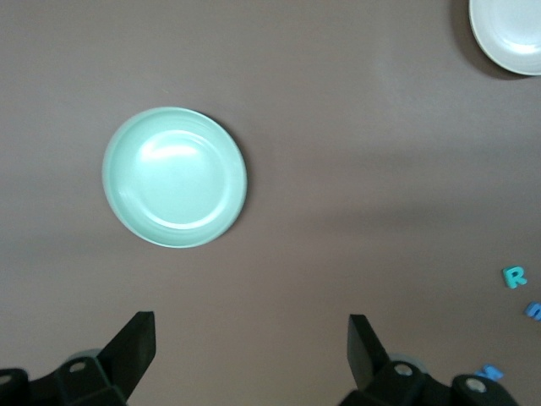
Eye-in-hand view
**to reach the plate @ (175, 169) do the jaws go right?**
No

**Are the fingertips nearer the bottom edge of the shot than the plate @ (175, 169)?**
Yes.

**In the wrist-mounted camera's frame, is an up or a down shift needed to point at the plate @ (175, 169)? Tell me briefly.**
Nudge it up.

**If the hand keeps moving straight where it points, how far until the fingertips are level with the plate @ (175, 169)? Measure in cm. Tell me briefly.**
I'd say 32.6 cm.

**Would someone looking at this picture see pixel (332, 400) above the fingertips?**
No.

